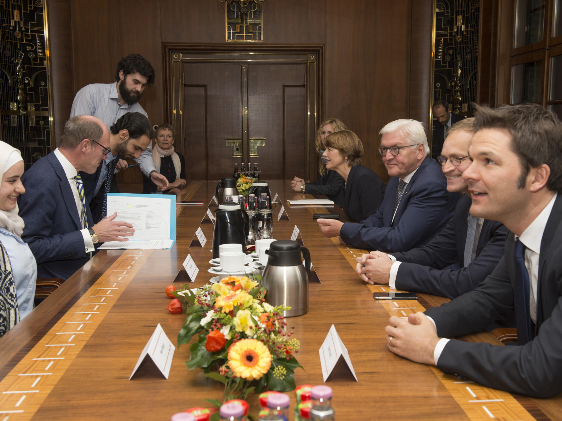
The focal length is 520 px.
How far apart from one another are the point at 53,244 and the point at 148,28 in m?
5.43

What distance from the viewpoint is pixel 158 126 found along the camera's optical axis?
20.8 ft

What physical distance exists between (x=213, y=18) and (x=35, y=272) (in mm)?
5772

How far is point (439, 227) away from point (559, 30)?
144 inches

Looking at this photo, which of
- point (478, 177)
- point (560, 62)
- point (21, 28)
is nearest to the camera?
point (478, 177)

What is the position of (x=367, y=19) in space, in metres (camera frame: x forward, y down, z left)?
(7.38, -2.71, -1.23)

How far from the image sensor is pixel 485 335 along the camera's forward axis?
147 cm

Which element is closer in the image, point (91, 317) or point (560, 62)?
point (91, 317)

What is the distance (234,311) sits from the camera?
3.60 feet

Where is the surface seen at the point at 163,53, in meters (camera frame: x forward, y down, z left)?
(7.21, -2.17, 1.62)

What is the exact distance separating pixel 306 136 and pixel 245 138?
0.91 m

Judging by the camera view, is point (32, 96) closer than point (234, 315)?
No

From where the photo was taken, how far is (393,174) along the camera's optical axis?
2904 mm

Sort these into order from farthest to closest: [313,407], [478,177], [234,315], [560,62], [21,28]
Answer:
[21,28], [560,62], [478,177], [234,315], [313,407]

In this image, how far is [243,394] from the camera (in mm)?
1040

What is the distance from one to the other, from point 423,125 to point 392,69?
189 inches

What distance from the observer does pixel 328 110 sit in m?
7.49

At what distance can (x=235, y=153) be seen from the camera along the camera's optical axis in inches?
305

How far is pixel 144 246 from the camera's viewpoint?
8.51ft

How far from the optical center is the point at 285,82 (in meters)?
7.56

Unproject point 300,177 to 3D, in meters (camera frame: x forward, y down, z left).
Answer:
(7.81, -0.49, -0.30)

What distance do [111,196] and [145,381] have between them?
1687 mm
